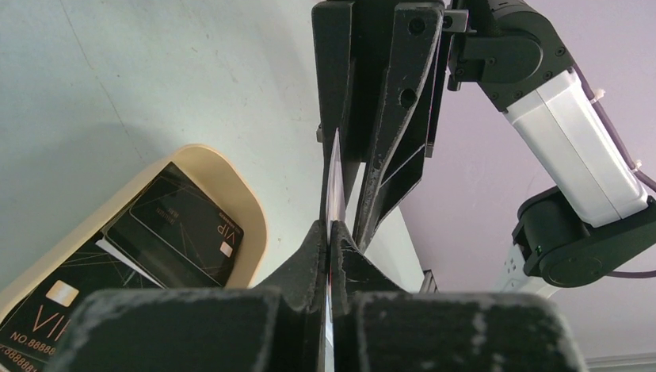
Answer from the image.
1. What is the depth value of the point at (x=451, y=350)? No need to be exact.
approx. 30 mm
2. What depth would a depth sensor at the camera report for the point at (x=567, y=157)? No need to be exact.
approx. 290 mm
3. Camera-to-point at (x=341, y=51) range? No need to be exact.
approx. 170 mm
4. Looking at this photo, would you say the point at (x=401, y=222) is nearer to the camera than the point at (x=90, y=35)?
no
5. Say the depth of the point at (x=421, y=279). No need to be exact.
approx. 796 mm
6. What's the depth to the point at (x=102, y=49)? No need to be exact.
approx. 250 mm
